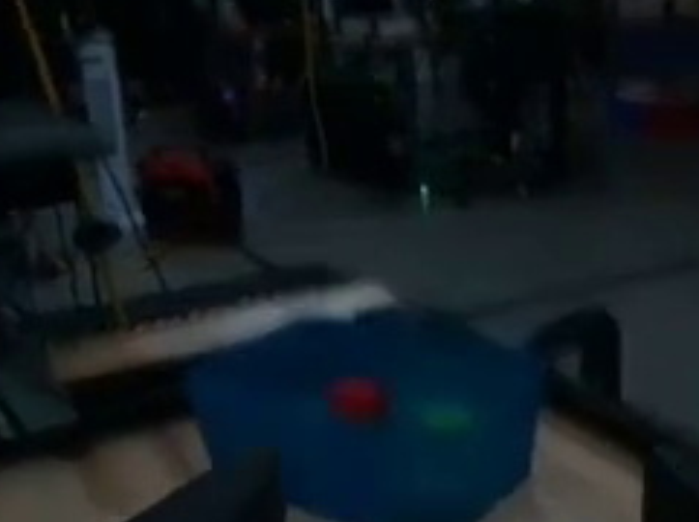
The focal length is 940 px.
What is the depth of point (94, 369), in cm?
70.5
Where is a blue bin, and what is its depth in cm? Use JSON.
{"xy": [410, 474], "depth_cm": 47.2}
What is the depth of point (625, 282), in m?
3.50
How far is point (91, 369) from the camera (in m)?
0.71
